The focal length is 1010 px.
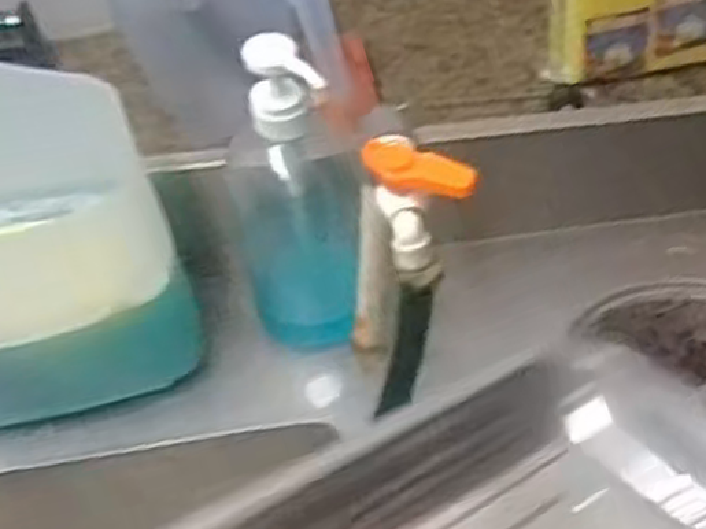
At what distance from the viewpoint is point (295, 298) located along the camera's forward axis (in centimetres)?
79.4

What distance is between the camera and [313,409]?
30.72 inches

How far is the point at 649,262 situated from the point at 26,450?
0.488 m

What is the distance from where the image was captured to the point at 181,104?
926 mm

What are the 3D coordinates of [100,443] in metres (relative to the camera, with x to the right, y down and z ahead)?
(-0.178, 0.134, 0.799)

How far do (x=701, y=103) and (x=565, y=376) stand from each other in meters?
0.526

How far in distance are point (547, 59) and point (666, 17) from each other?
0.403ft

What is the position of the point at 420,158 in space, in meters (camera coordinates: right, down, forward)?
(0.039, -0.057, 0.556)

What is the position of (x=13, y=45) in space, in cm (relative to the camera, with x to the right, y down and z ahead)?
(-29.6, -19.6, 103.8)

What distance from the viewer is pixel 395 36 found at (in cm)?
104.1

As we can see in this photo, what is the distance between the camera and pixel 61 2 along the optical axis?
3.689ft

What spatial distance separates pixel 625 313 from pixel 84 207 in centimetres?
36.7

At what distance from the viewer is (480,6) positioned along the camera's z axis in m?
1.063

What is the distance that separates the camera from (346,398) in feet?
2.546

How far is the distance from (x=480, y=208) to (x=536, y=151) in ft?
0.258

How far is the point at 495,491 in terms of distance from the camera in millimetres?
477

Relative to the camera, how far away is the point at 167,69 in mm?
906
